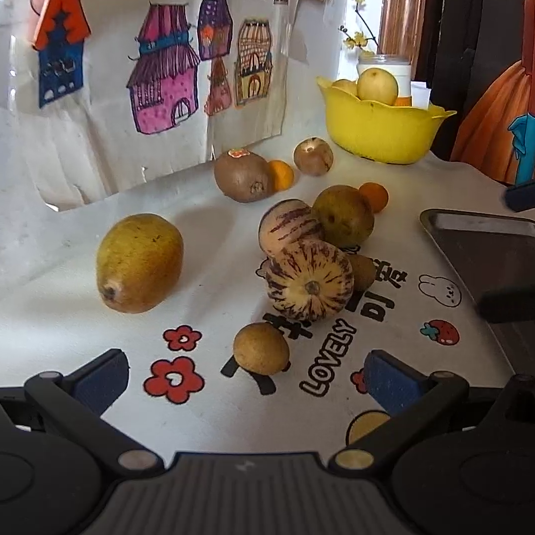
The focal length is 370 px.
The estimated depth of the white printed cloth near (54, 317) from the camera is 21 cm.
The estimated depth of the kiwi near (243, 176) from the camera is 34 cm.
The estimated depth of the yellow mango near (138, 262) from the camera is 19 cm.
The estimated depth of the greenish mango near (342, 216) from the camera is 27 cm.
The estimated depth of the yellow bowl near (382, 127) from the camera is 45 cm.
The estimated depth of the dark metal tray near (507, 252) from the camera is 32 cm.
